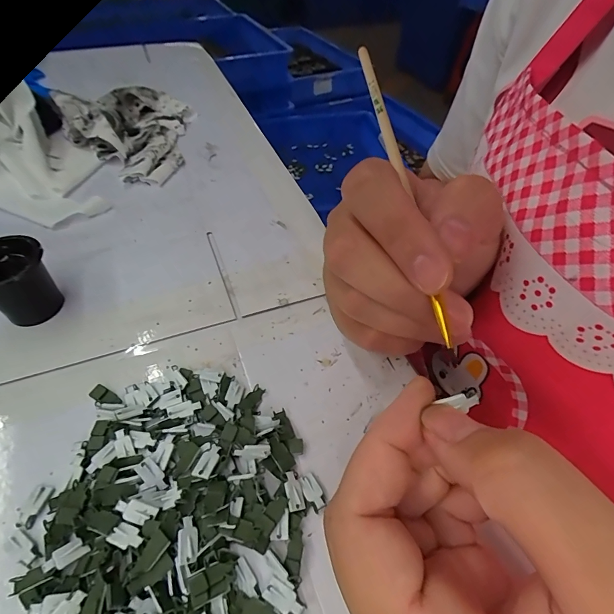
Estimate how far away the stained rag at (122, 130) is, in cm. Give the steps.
Endpoints: (59, 113), (194, 114)
Actual size ≈ 11.7 cm
Size in the image = √((194 - 59)² + (114 - 113)²) = 135 px
Focal length ≈ 380 px
Distance from the camera = focal length × actual size / size in the image = 380 × 11.7 / 135 = 32.9 cm
